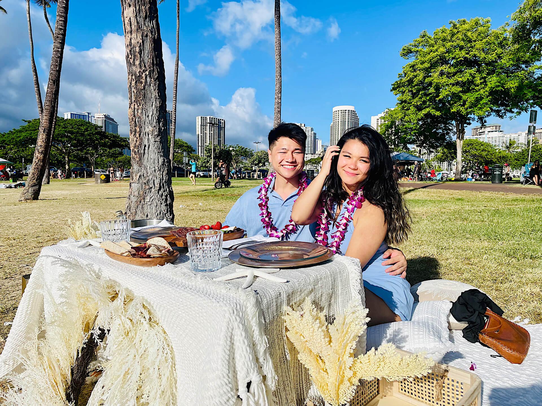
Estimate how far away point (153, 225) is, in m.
2.881
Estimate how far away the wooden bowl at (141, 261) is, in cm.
164.1
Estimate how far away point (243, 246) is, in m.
2.178
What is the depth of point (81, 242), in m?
2.064
